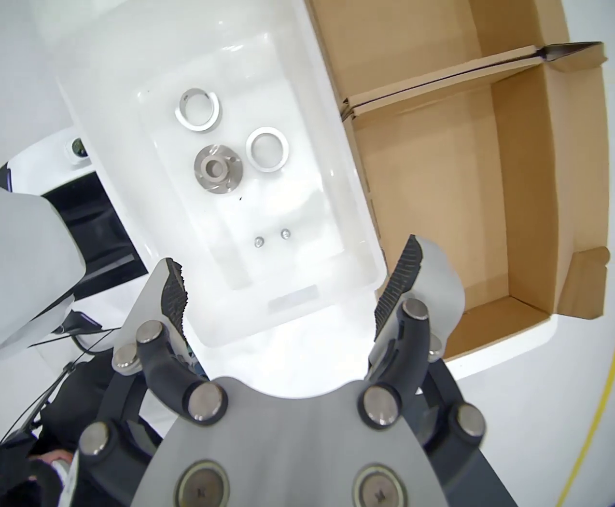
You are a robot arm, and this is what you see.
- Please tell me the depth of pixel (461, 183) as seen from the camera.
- 11.9in.
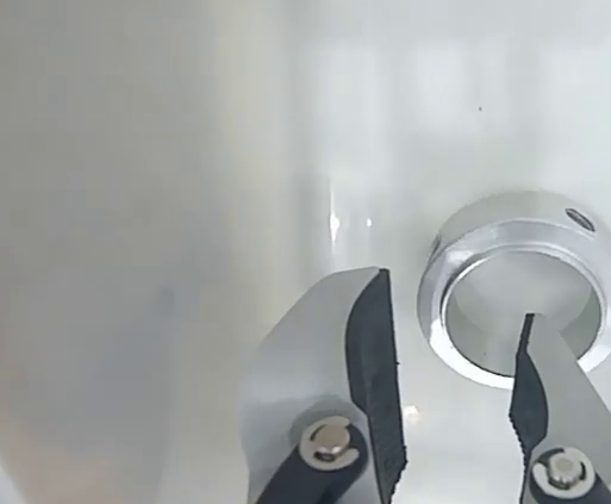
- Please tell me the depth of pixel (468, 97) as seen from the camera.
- 4.7in.
